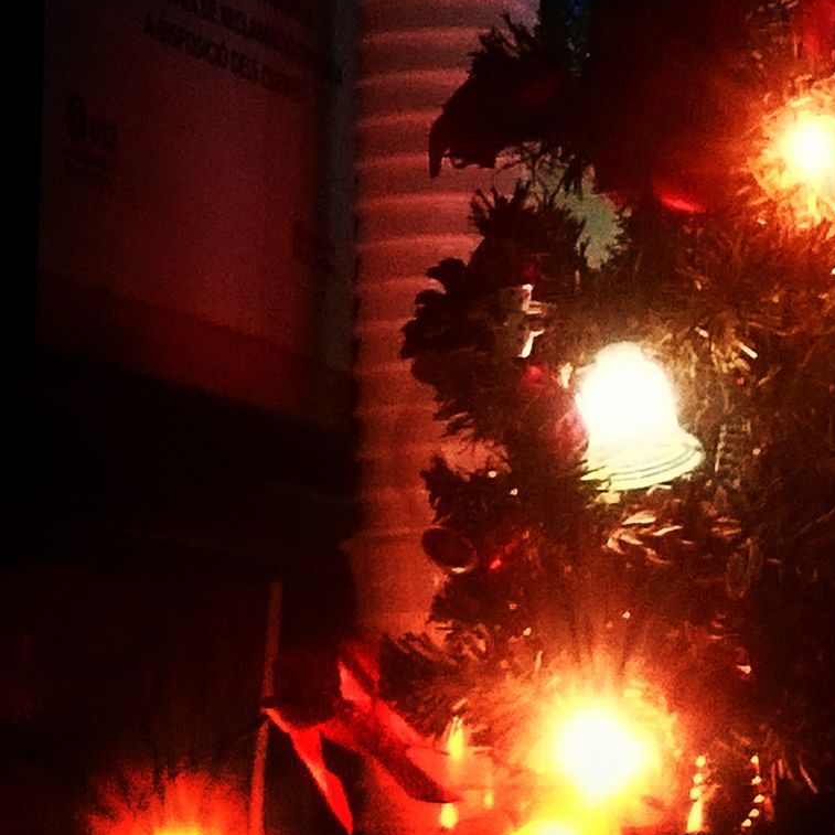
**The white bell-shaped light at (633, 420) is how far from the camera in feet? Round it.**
That's 4 ft.

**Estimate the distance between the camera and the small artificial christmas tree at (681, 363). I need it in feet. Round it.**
About 4 ft from the camera.

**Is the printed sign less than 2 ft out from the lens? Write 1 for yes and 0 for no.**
0

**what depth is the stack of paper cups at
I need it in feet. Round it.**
4 ft from the camera.

